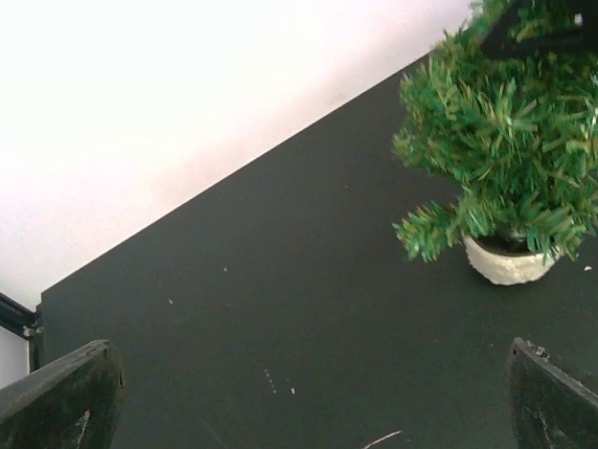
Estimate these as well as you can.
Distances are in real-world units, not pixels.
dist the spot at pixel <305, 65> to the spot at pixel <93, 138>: 340 millimeters
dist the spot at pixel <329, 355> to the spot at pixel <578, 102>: 327 millimeters
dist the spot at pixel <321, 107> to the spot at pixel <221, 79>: 192 millimeters
